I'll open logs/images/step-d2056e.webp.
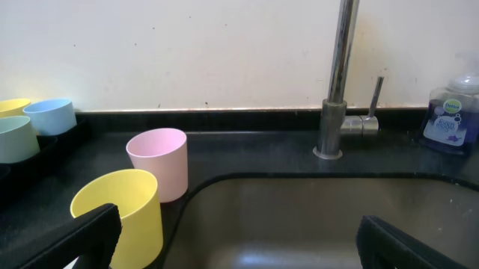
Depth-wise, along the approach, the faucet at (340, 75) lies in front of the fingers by 28.7 cm.
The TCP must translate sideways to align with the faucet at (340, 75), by 14.3 cm right.
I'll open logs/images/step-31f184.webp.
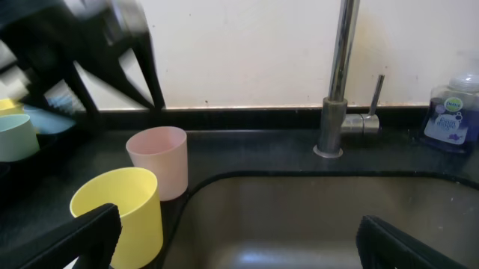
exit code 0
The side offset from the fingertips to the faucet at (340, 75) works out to 14.3 cm right.
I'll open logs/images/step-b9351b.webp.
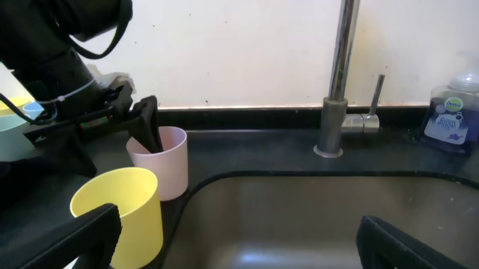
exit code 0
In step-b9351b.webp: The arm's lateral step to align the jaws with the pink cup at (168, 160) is 9.0 cm left.
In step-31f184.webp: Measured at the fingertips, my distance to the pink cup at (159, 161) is 22.2 cm.
